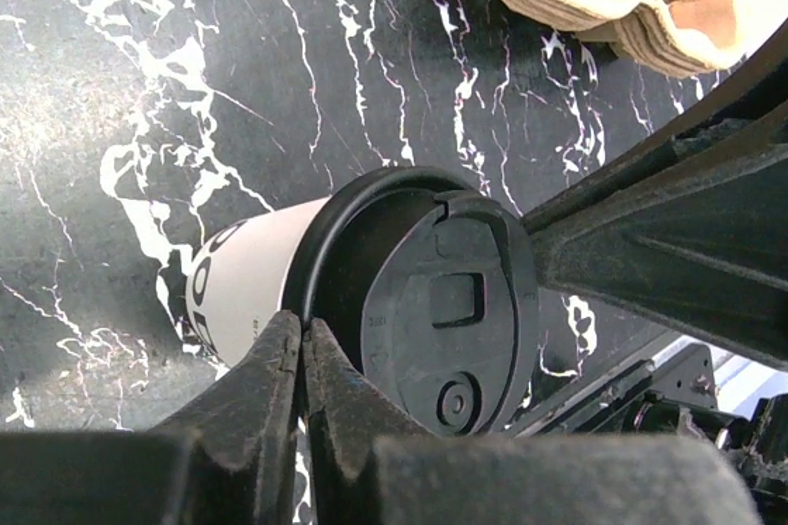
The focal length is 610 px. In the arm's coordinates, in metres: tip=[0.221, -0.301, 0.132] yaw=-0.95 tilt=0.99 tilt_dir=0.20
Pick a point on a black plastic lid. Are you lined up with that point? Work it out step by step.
Black plastic lid: pixel (412, 266)
Where the gripper would land, going straight down: (149, 299)
Gap right in the picture ≈ 0.026 m
Gap up in the picture ≈ 0.016 m
Picture right, in the arm's axes = (cos(yaw), sin(yaw)) = (cos(-0.95), sin(-0.95)) = (0.582, -0.813)
Picture up, in the arm's axes = (-sin(yaw), cos(yaw)) = (0.813, 0.582)
Move = gap right × picture right + gap up × picture up = 0.026 × (0.582, -0.813) + 0.016 × (0.813, 0.582) = (0.028, -0.012) m
Goal = tip + move = (0.221, -0.301) + (0.028, -0.012) = (0.249, -0.313) m
Distance to move = √(0.028² + (-0.012)²) = 0.030 m
Lined up (within 0.02 m)? 0.030 ≥ 0.02, so no
